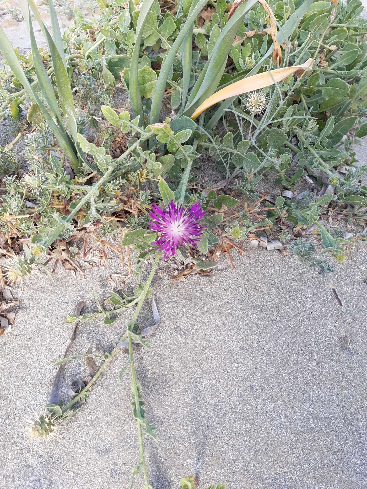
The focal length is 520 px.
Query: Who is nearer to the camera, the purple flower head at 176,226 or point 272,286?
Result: purple flower head at 176,226
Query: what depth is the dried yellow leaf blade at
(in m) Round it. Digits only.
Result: 0.46
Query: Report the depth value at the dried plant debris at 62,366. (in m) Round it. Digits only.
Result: 0.48
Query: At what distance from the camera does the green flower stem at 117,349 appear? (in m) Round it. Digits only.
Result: 0.47
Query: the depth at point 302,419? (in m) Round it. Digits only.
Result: 0.45
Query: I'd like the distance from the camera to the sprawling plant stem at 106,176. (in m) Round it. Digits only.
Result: 0.45
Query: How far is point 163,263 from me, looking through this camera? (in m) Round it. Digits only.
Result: 0.53
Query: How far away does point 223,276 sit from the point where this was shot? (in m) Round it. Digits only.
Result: 0.52
